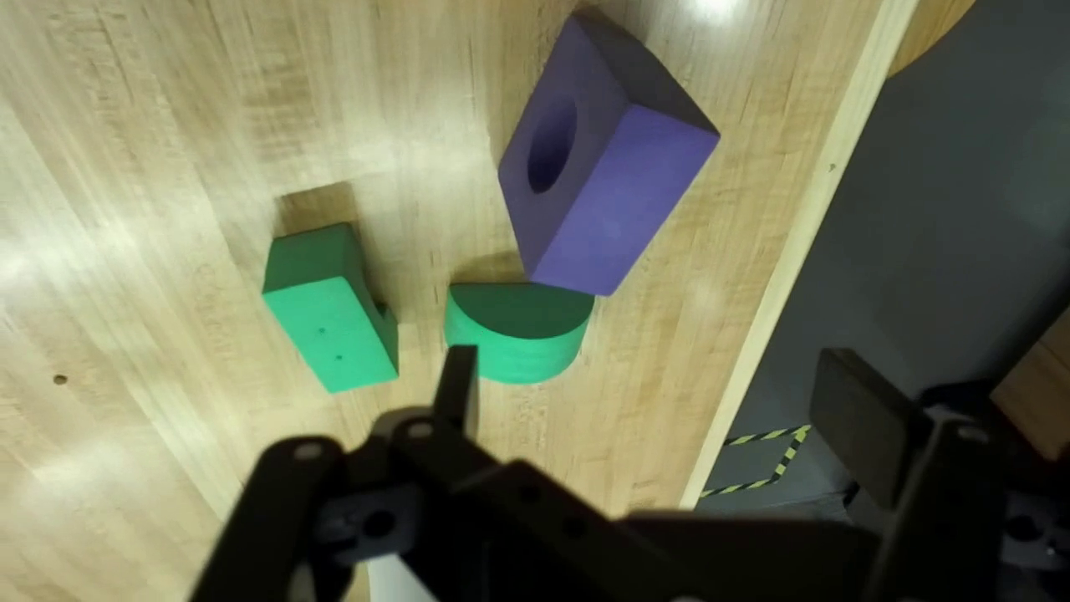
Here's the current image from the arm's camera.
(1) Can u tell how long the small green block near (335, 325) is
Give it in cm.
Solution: 8.1 centimetres
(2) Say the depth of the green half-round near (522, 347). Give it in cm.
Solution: 30.5 centimetres
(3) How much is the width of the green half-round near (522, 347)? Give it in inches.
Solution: 2.9 inches
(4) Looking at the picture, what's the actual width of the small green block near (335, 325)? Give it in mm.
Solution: 40 millimetres
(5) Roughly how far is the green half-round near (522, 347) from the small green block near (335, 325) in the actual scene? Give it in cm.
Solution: 8.9 centimetres
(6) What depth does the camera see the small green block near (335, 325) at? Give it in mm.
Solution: 277 millimetres
